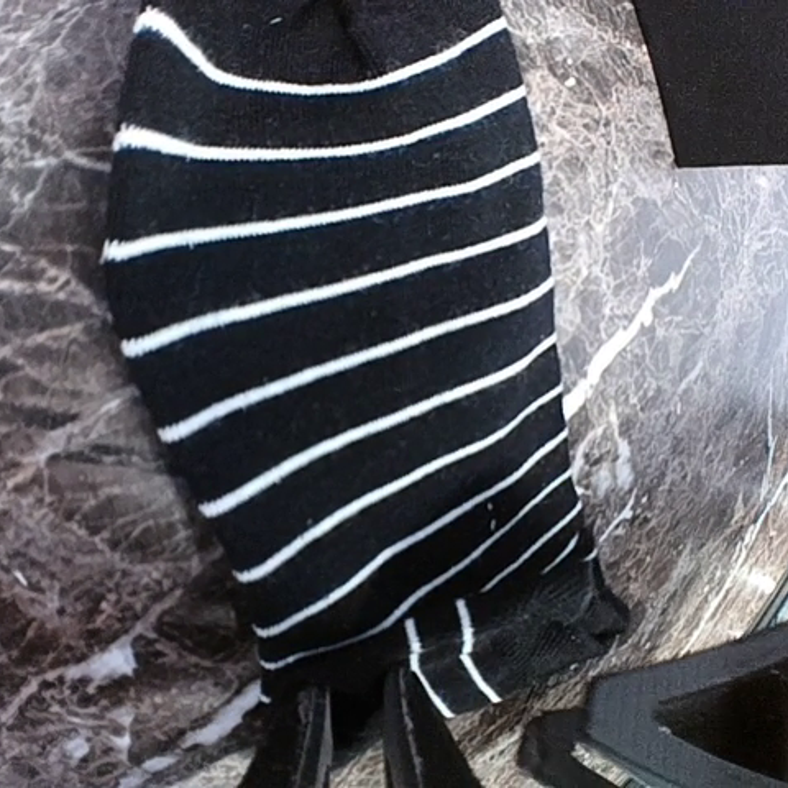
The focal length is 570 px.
Q1. Euclidean distance, fingertips → the sock at column 329, row 250 in cm? Reply in plain English.
A1. Distance is 7.4 centimeters.

